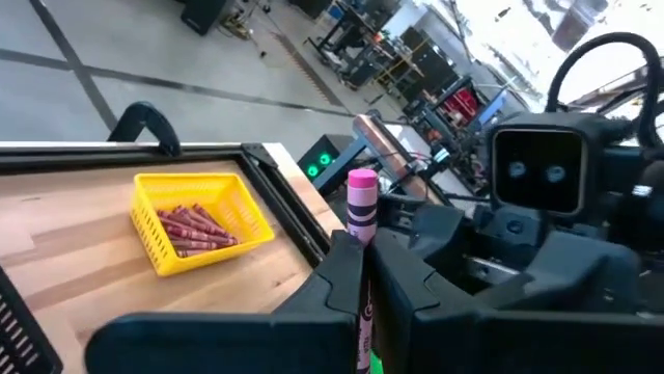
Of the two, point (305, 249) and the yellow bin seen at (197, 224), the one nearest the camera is the yellow bin seen at (197, 224).
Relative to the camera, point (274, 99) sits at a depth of 3298 mm.
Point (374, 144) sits 1574 mm from the camera.
